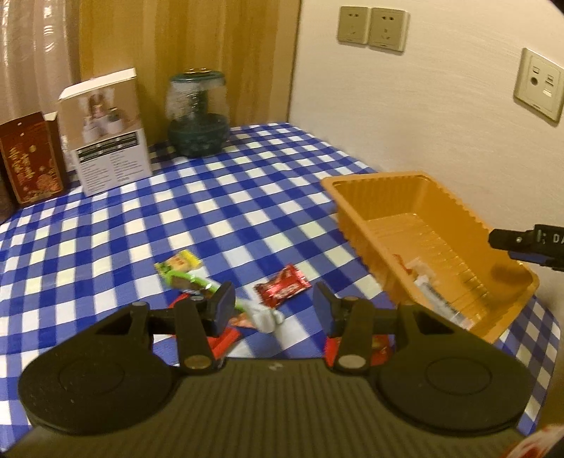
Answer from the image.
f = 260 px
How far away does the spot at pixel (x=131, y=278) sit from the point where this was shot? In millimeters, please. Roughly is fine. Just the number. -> 262
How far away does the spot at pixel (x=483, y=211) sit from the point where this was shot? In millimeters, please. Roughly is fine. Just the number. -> 332
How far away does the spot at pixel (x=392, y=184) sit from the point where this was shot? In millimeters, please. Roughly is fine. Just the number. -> 364
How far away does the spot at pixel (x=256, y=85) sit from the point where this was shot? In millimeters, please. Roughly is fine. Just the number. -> 583
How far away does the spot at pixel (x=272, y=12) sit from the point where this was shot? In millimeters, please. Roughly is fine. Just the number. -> 476
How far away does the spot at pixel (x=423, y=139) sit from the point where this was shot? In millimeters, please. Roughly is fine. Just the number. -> 395
